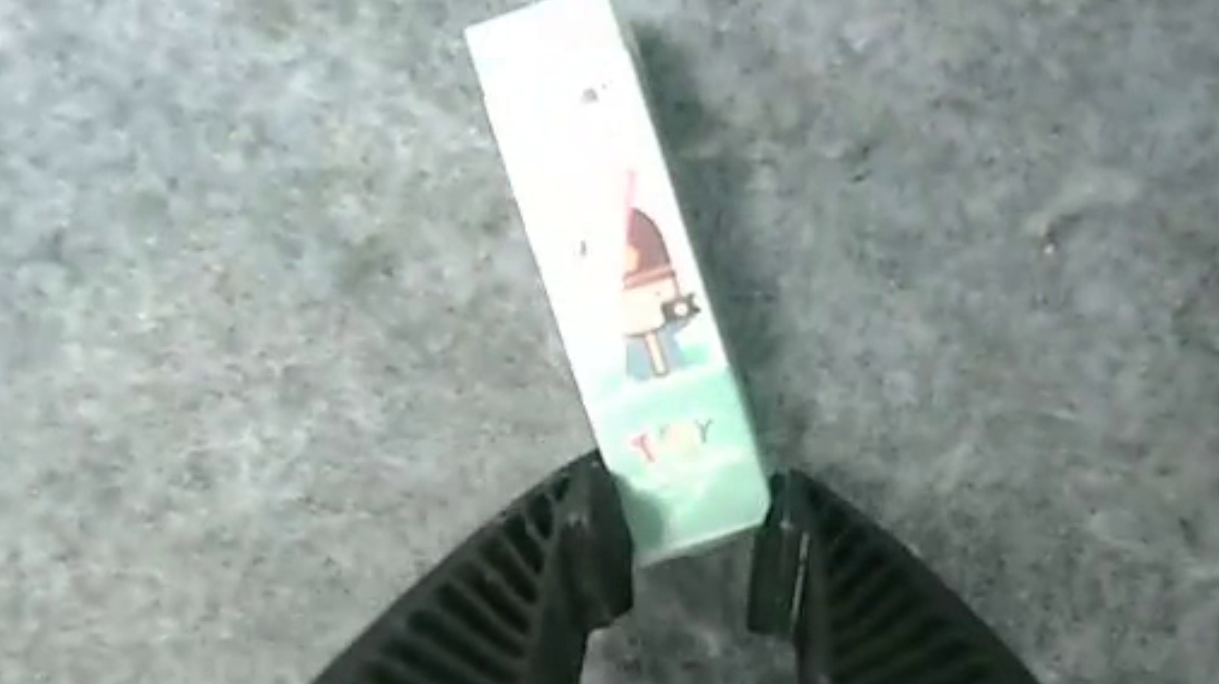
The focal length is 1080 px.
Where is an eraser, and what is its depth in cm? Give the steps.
Position in the image: (557, 63)
Opposite edges: (537, 5), (705, 542)
Size in the image = √((705 - 537)² + (542 - 5)²) = 563 px
Real size ≈ 5.8 cm
Depth = focal length · real size / size in the image = 1080 · 5.8 / 563 = 11.1 cm
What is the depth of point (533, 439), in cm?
12.6
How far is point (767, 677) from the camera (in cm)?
12.8
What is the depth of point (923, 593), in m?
0.103
